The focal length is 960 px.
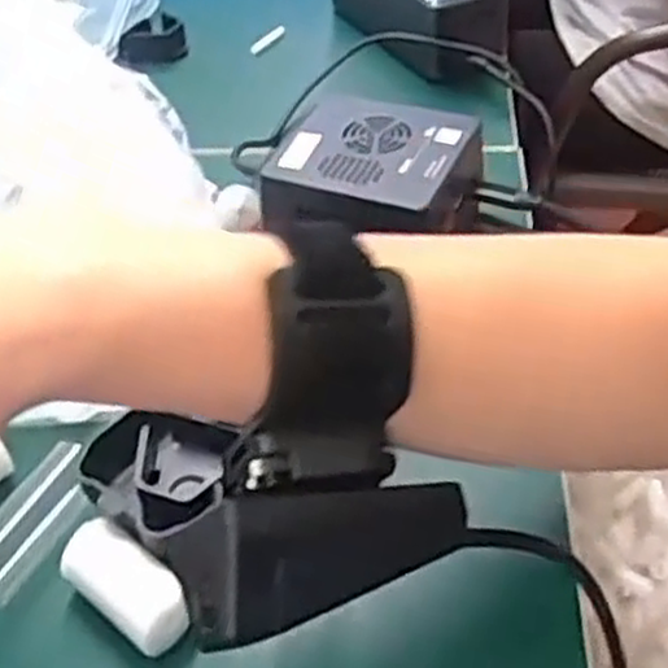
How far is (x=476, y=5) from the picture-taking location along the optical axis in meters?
0.498

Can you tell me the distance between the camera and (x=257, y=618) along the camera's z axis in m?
0.229

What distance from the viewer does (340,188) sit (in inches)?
14.96

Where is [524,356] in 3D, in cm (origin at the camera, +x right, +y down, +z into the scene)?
(5.1, 0.5, 25.7)

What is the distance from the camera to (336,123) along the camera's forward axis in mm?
413

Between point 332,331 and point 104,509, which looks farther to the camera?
point 104,509

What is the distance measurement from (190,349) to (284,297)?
0.96 inches

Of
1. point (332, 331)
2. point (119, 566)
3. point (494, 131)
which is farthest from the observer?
point (494, 131)

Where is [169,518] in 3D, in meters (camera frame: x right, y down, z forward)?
(-0.049, 0.053, 0.302)

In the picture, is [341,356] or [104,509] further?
[104,509]

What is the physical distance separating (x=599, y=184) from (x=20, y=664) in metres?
0.861

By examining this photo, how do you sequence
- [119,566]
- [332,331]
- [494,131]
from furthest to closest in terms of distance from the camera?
[494,131] → [119,566] → [332,331]

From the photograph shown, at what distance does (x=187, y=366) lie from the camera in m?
0.222

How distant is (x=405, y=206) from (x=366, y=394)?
0.152m

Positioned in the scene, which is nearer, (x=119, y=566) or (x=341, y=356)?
(x=341, y=356)

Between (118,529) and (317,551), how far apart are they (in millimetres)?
94

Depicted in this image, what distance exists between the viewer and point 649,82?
956mm

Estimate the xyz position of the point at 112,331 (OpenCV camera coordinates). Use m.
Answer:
(-0.047, -0.001, 0.210)

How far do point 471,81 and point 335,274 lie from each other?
1.032 feet

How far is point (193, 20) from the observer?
68.2 centimetres

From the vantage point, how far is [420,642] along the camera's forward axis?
0.968 ft

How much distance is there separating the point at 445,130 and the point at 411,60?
0.138m

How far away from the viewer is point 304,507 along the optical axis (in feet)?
0.771
